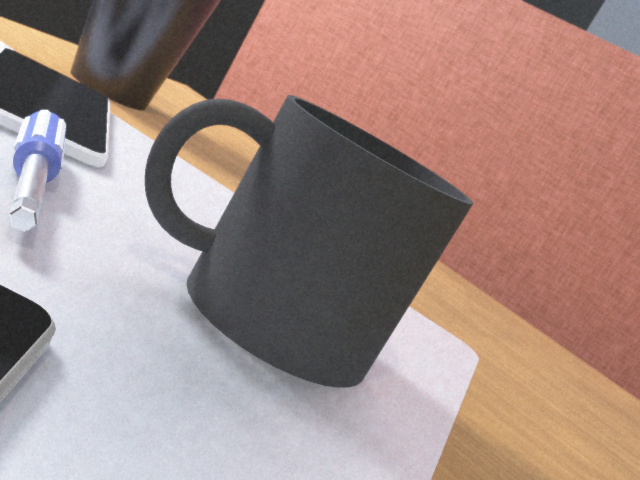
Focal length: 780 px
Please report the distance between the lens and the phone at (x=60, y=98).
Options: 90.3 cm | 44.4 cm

44.4 cm

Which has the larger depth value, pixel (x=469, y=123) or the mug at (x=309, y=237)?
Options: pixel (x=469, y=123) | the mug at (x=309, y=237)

pixel (x=469, y=123)

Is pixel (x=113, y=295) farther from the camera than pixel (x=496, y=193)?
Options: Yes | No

No

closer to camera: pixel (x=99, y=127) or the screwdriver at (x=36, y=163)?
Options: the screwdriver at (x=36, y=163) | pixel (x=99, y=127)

the screwdriver at (x=36, y=163)

